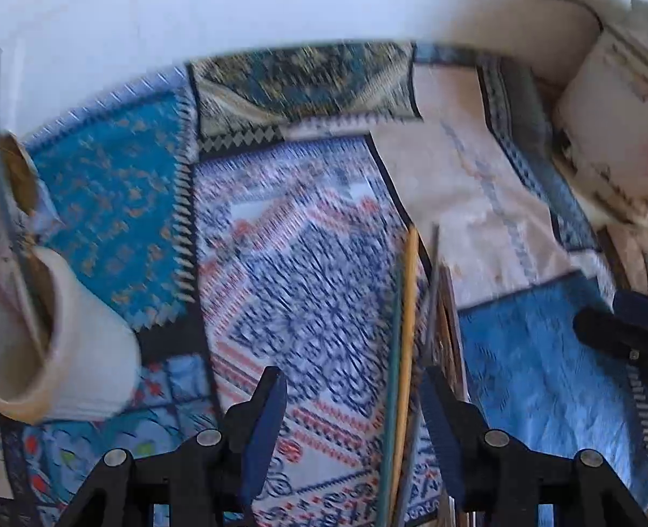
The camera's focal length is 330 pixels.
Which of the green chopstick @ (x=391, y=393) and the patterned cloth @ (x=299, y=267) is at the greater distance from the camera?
The patterned cloth.
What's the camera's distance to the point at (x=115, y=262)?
23.0 cm.
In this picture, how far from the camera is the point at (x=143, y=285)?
22.4 cm.
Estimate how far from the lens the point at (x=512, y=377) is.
21.1 cm.
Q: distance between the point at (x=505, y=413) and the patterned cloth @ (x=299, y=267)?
18.9 cm.
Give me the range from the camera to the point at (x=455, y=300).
23.3 cm.
